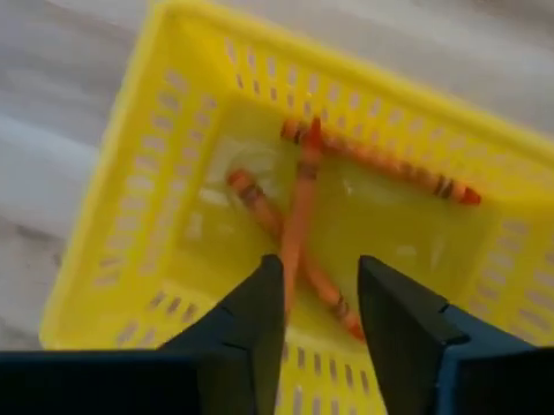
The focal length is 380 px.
which one closer to camera, point <13, 37> or the yellow tray near <122, 277>? The yellow tray near <122, 277>
Who's closer to the camera, point <137, 175> or point <87, 67>? Point <137, 175>
what depth is point <51, 314> at
Use cm. 11.4 cm
